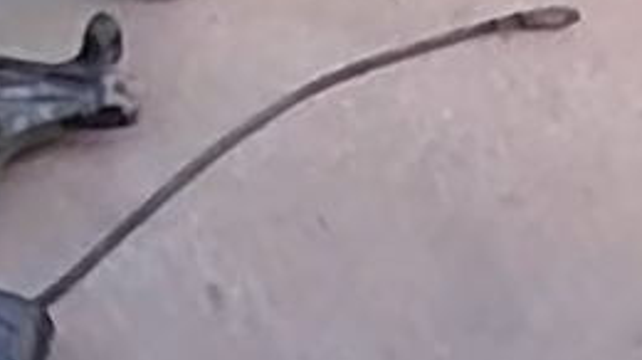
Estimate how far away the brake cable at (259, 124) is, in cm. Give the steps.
Edges: (35, 295), (571, 7)
Physical size ~ 26.9 cm
Apparent size = sqrt((571 - 35)**2 + (295 - 7)**2) = 608 px
Focal length ~ 1600 px
Depth = focal length * physical size / apparent size = 1600 * 26.9 / 608 = 70.8 cm
